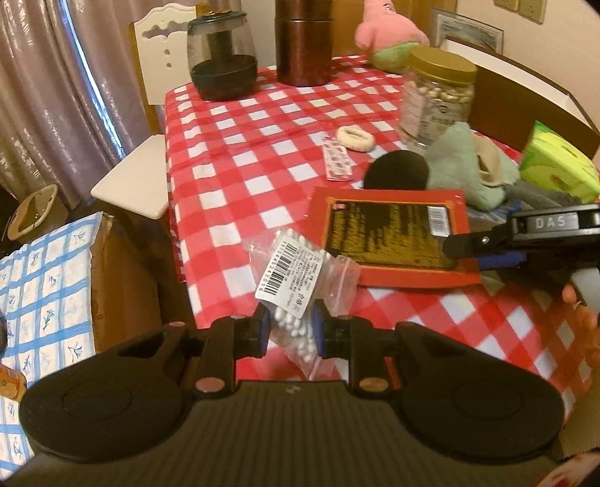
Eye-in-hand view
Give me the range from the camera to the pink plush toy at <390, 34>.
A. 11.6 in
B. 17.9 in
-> B.
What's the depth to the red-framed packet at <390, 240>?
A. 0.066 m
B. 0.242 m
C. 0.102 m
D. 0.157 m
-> B.
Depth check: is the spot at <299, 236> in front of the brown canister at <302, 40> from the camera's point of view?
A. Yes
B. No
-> A.
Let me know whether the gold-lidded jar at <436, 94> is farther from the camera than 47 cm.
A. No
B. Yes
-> A.
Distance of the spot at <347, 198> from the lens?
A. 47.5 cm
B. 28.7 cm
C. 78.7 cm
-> B.
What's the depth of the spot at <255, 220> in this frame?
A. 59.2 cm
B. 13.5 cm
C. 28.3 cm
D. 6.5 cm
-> C.
